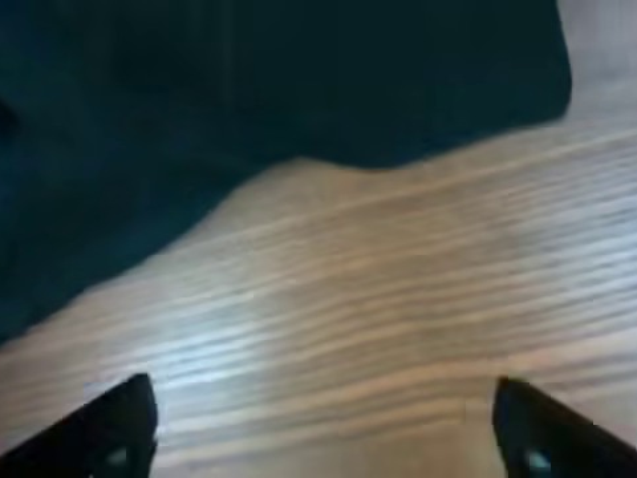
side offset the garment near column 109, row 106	0.104 m to the left
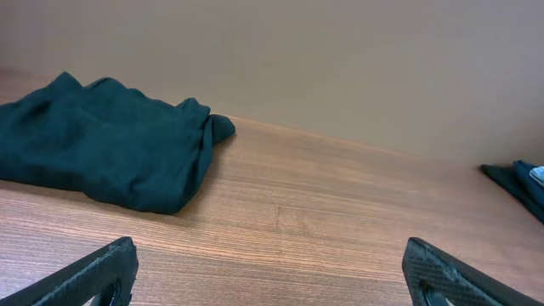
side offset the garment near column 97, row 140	0.222 m to the left
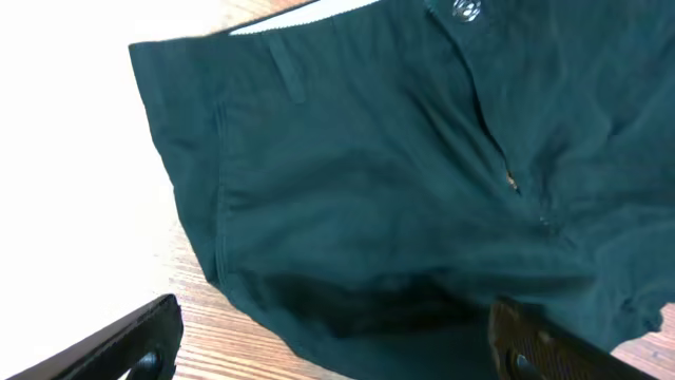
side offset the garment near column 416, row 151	0.061 m to the right
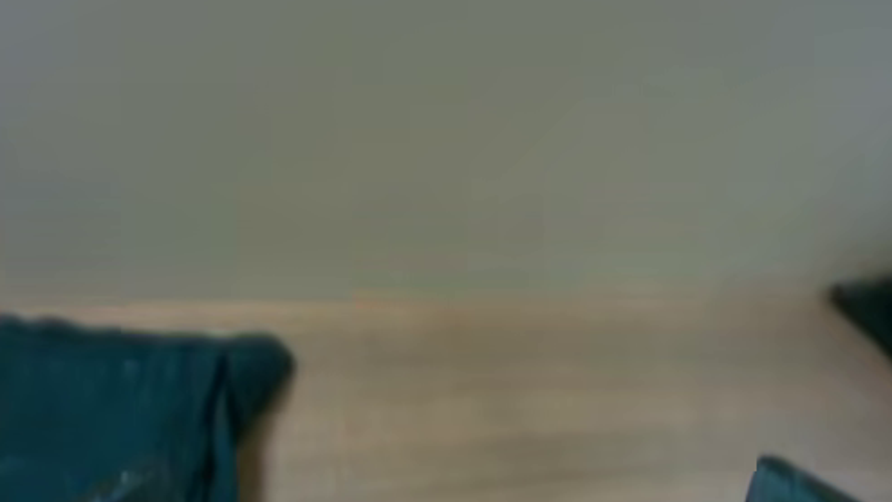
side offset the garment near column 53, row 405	0.300 m to the left
